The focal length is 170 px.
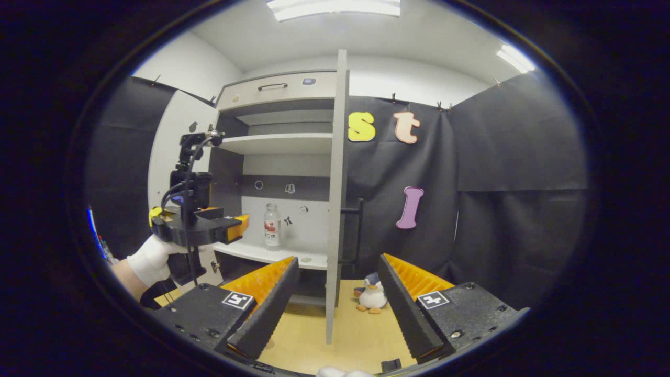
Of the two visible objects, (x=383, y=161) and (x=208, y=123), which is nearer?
(x=208, y=123)

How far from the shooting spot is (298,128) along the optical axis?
0.72 metres

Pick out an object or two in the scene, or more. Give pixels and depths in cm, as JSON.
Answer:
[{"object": "toy penguin", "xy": [372, 299], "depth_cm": 59.7}]

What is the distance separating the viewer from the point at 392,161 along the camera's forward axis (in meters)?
0.98

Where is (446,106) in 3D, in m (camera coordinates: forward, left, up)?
(0.909, -0.858, 0.754)

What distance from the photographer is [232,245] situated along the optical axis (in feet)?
1.76

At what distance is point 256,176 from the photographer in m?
0.76

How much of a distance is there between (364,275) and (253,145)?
1111 mm

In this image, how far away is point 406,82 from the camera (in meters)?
0.97

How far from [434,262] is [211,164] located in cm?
144.0

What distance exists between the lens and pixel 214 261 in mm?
482

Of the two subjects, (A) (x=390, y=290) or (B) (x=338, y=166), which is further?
(B) (x=338, y=166)

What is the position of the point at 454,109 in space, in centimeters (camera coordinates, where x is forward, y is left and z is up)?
(80.3, -83.6, 65.4)

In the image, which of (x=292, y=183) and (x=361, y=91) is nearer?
(x=292, y=183)

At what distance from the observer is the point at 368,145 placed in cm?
100.0

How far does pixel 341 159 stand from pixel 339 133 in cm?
4.4

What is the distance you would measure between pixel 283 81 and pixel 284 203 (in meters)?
0.61

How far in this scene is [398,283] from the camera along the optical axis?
0.308 ft
